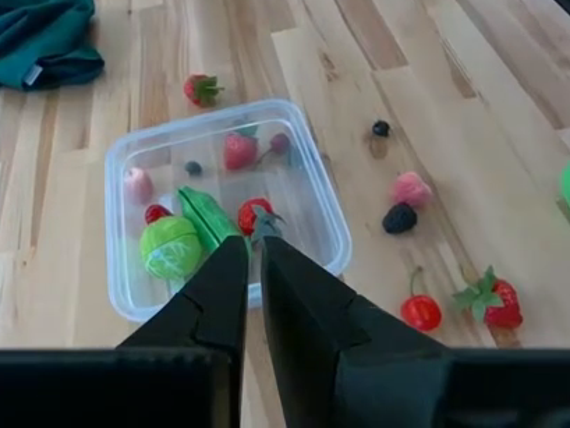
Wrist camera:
- planar fingertip move to the red toy strawberry @ column 487, row 297: 0.178 m to the right / 0.130 m down
- remaining stroke from the fingertips to the red toy strawberry @ column 487, row 297: 0.173 m
- the small dark berry @ column 400, row 219 along-axis offset from fingertips: 0.238 m
